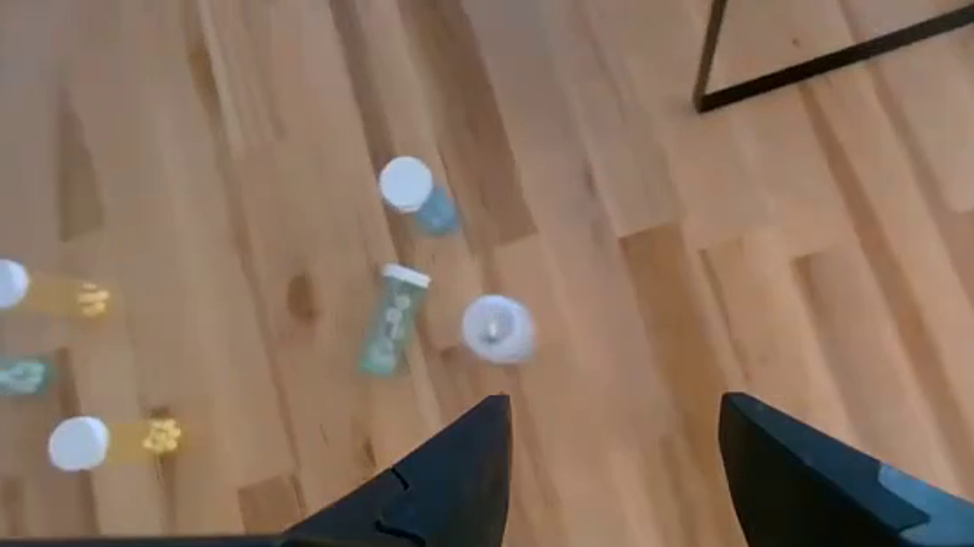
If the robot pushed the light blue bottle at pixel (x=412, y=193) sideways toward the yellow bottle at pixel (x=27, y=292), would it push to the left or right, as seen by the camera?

left

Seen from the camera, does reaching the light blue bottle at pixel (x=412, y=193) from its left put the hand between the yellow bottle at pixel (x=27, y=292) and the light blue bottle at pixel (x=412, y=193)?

yes

